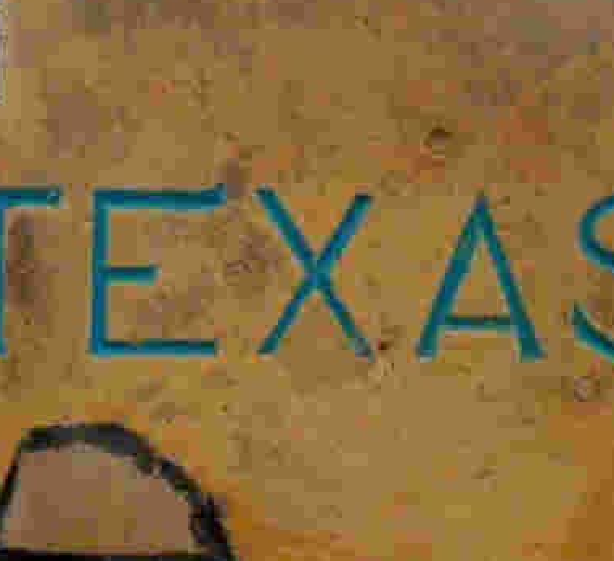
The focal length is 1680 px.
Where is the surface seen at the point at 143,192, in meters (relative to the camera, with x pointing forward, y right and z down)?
(2.82, -0.27, -0.15)

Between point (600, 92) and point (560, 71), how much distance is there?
8 cm

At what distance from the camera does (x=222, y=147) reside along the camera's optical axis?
9.26 feet

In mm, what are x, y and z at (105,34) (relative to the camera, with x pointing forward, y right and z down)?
(2827, -341, -415)

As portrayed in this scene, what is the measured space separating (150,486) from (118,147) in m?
0.57

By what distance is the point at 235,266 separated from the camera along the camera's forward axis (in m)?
2.83

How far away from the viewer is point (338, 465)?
283 cm

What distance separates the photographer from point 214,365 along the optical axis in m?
2.82

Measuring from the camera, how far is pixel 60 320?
2.81 meters

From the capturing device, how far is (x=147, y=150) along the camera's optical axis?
111 inches

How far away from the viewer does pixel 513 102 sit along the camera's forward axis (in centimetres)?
285

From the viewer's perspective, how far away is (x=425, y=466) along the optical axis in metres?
2.84

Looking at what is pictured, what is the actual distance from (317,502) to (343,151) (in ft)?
1.94

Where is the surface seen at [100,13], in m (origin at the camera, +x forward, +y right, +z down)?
(2.83, -0.35, -0.45)

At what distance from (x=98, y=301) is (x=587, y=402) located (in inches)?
33.2

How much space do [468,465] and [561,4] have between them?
80 cm

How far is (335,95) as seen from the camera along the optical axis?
9.30 ft

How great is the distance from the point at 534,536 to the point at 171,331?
2.31ft
